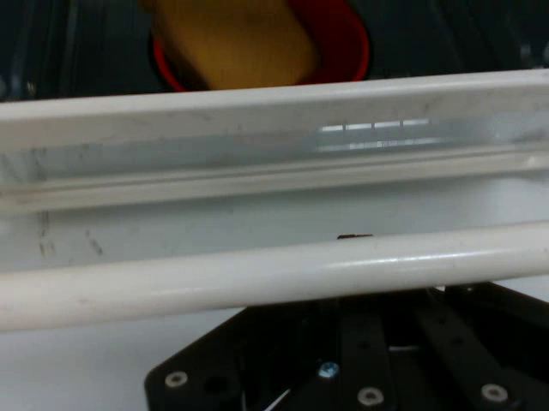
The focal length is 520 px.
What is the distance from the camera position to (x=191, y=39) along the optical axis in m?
0.348

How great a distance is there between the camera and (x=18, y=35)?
37.4cm
